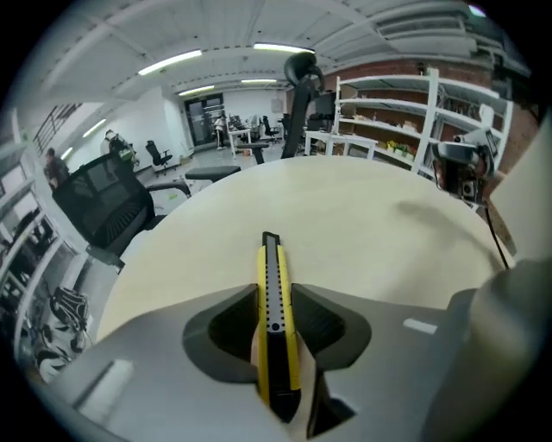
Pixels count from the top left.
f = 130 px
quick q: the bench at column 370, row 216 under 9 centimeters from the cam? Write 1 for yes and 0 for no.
0
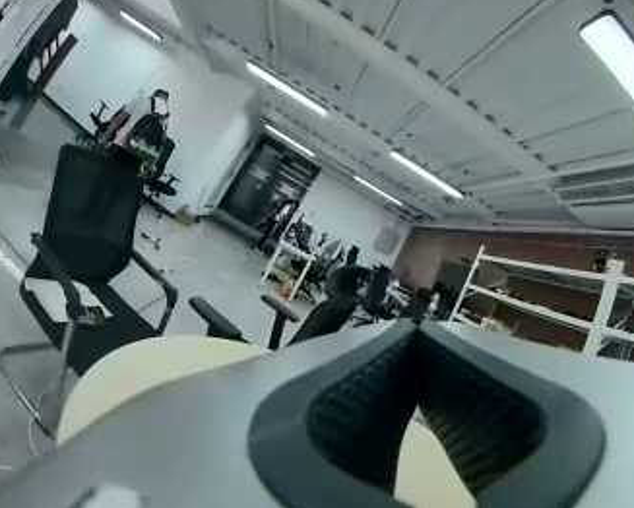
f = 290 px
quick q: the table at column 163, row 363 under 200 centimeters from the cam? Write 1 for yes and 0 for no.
1
